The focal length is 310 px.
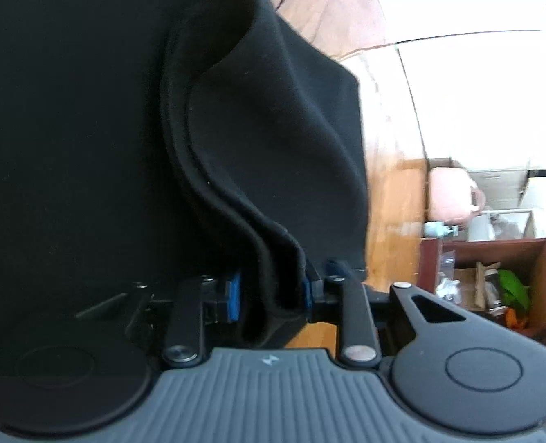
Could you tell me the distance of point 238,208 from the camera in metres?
0.132

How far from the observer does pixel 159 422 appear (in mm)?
45

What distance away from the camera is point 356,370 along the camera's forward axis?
6.2cm

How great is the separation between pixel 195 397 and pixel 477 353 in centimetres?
6.5

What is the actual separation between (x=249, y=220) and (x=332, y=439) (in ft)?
0.325

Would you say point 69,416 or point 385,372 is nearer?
point 69,416

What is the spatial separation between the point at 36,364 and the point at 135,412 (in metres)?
0.029

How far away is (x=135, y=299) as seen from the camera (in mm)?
88

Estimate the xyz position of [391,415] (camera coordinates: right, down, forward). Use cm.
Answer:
(2.3, 3.8, 4.7)

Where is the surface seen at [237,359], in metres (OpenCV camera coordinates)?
(-0.008, 0.031, 0.064)

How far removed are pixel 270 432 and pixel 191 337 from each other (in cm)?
3.4

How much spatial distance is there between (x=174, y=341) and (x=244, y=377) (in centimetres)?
2.2

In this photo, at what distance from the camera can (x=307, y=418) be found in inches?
1.91

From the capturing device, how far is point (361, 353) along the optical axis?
65mm

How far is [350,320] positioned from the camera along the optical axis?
0.079m

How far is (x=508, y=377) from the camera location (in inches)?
1.83

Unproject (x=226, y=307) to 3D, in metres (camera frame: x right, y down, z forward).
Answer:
(-0.016, 0.029, 0.101)

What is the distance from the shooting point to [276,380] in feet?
0.192
